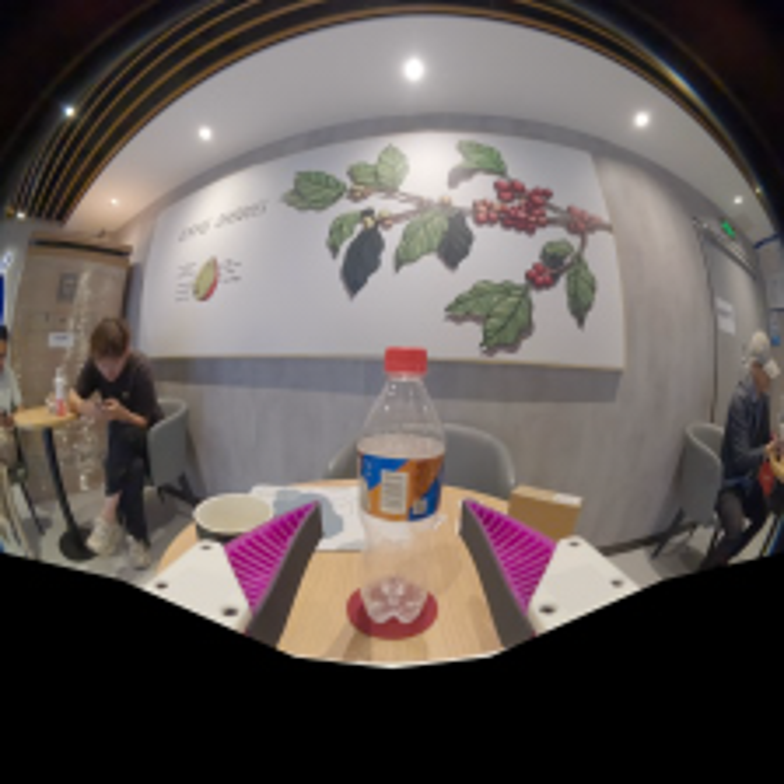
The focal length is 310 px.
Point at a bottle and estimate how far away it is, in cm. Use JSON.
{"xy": [400, 442], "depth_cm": 19.3}
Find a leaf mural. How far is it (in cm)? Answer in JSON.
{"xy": [425, 232], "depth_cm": 122.1}
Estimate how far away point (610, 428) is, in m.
1.205
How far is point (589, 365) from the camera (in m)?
1.157
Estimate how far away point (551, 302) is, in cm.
115.9
